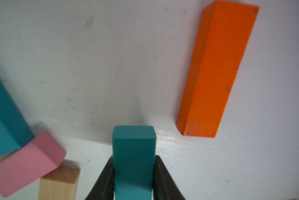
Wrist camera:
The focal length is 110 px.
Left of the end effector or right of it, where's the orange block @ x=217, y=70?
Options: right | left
right
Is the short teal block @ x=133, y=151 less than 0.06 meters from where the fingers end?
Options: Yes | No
Yes
